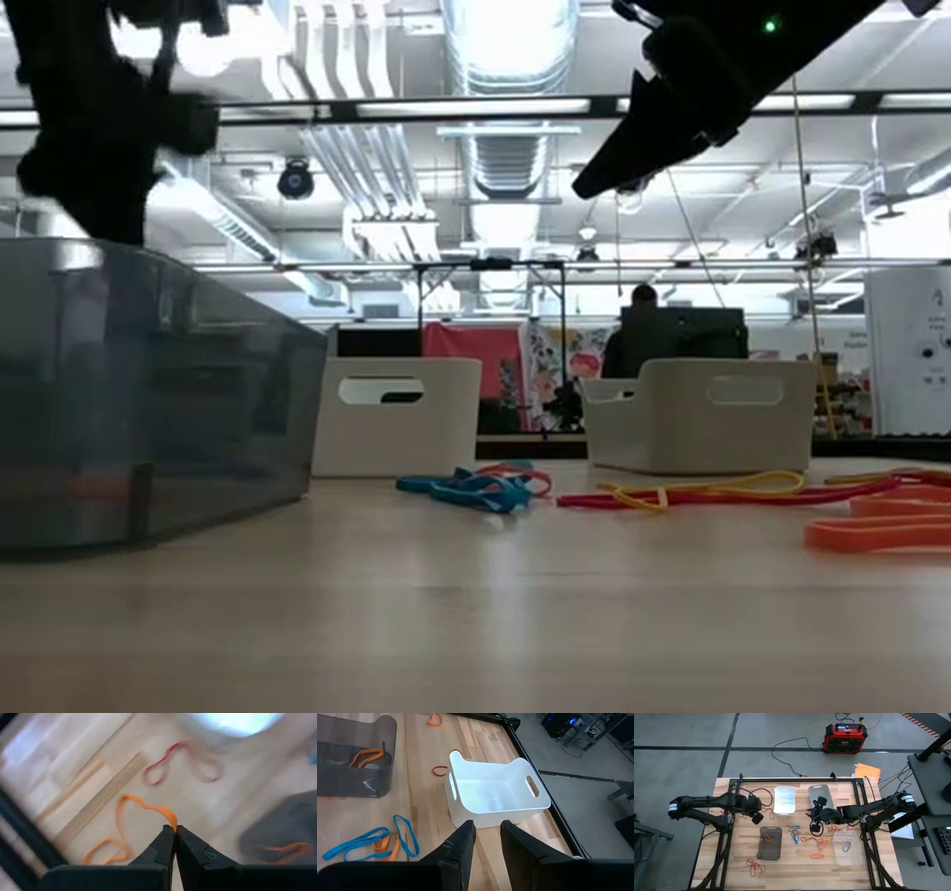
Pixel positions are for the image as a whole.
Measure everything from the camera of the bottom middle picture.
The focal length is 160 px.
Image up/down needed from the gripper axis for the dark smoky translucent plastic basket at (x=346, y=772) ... up
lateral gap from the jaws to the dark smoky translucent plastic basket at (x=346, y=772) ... 18.4 centimeters to the left
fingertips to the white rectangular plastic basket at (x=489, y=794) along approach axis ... 27.1 centimeters
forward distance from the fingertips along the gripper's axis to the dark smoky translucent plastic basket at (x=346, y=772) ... 12.0 centimeters
